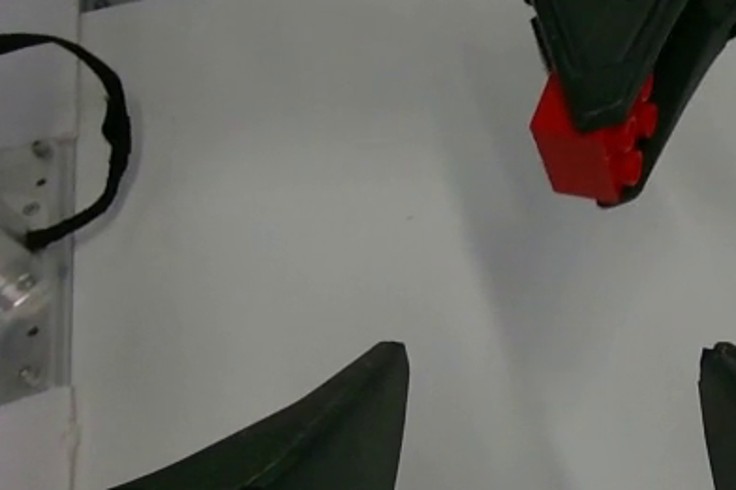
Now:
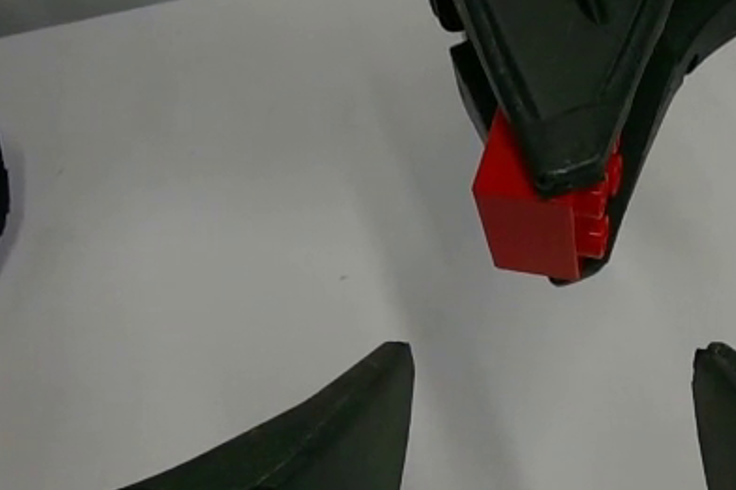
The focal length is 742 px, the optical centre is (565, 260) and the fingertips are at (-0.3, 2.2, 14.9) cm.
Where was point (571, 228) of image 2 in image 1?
[605, 158]
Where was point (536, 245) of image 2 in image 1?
[582, 172]
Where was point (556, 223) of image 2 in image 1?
[594, 154]
